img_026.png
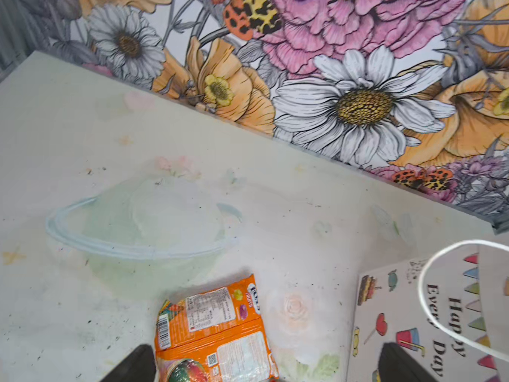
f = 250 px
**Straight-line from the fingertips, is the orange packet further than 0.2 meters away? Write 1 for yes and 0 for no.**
1

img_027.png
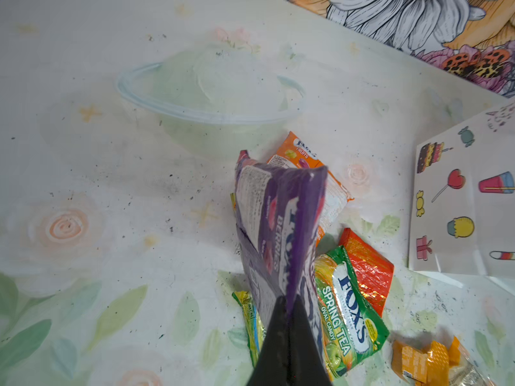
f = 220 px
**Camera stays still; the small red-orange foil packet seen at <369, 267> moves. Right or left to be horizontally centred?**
left

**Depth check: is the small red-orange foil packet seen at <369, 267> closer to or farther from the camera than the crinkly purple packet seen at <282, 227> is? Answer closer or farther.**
farther

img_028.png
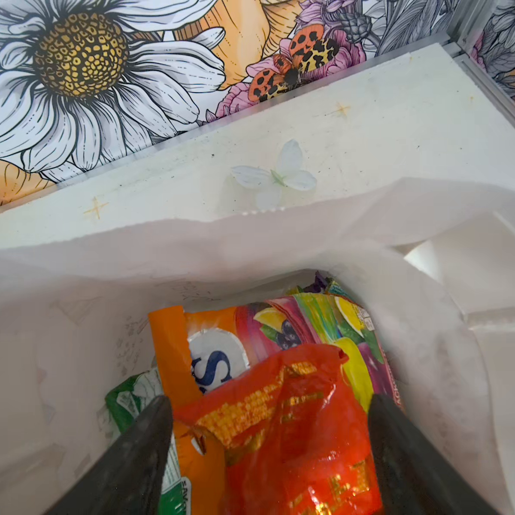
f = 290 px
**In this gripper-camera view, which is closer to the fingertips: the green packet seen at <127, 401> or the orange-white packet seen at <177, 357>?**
the orange-white packet

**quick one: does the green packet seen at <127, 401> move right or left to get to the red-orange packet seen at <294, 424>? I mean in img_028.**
right

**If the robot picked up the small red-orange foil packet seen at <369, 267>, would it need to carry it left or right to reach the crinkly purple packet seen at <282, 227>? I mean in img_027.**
left

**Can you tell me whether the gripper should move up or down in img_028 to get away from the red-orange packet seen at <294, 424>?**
up

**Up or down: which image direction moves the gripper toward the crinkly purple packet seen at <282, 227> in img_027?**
up

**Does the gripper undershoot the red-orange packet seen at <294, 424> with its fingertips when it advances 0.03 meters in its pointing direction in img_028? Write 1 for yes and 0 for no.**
0

